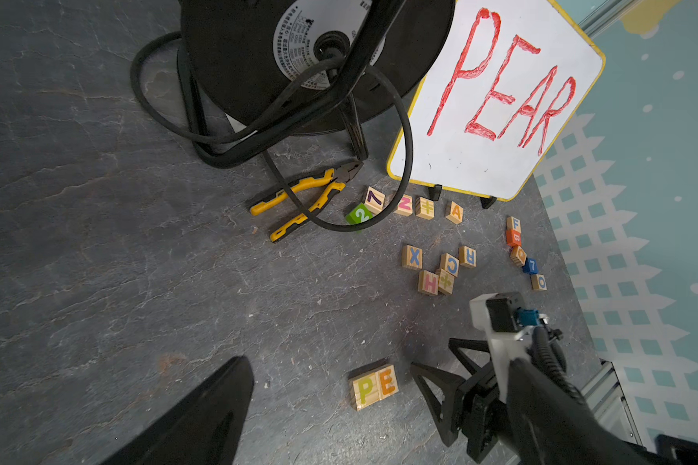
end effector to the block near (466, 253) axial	13 inches
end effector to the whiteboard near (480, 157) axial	16 inches
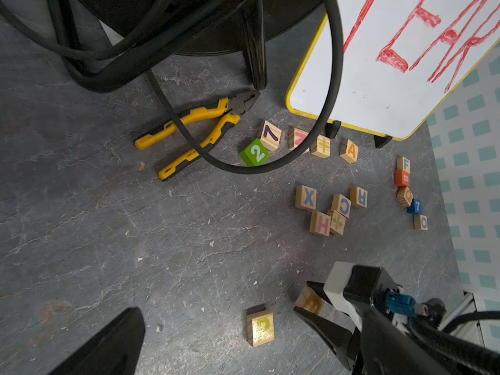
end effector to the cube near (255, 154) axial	9 inches
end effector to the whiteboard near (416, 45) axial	12 inches
